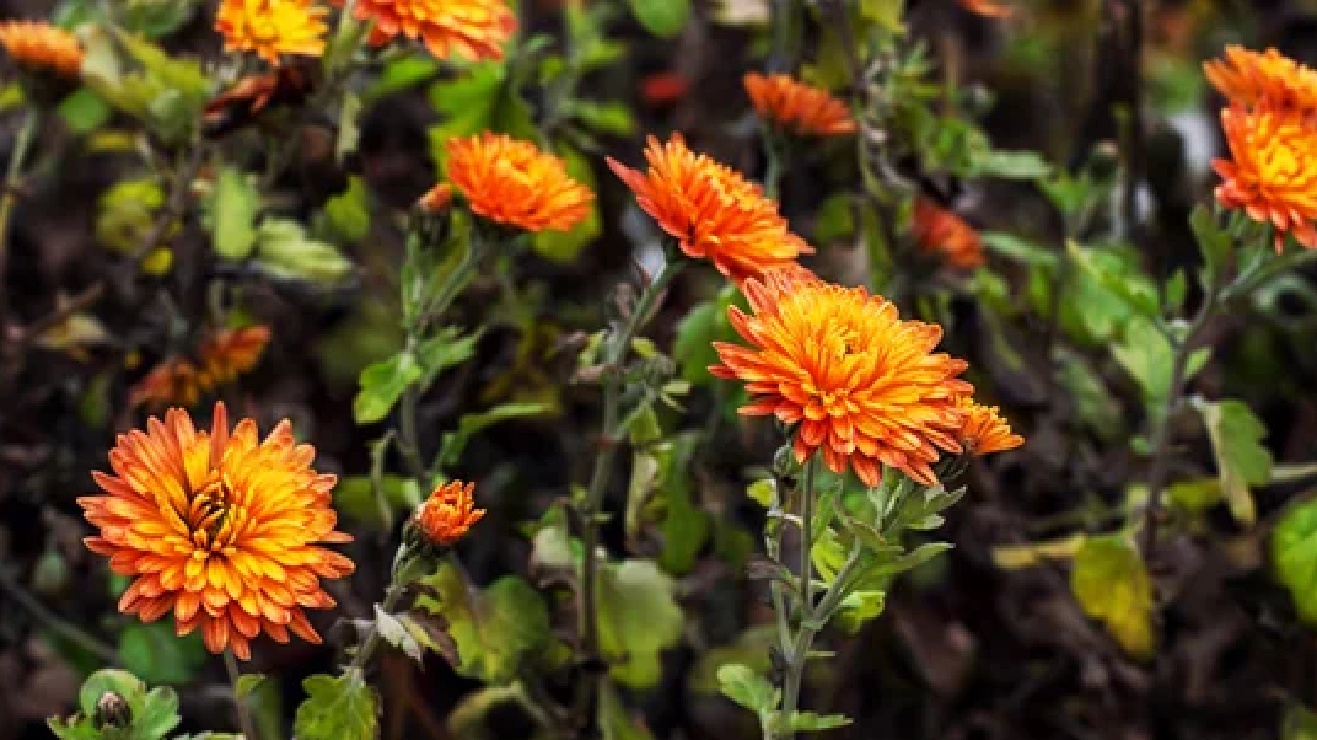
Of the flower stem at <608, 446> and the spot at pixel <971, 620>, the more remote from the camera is the spot at pixel <971, 620>.
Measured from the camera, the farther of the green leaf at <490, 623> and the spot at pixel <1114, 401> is the spot at pixel <1114, 401>.
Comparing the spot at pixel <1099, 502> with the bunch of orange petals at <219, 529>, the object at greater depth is the spot at pixel <1099, 502>.
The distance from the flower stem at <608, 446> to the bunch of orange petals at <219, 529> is 14.1 centimetres.
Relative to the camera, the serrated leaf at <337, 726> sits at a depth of 59.7 centimetres.
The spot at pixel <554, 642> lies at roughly 68.6 centimetres from the camera.
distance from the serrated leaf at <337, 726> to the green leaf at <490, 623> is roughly 8.3 centimetres
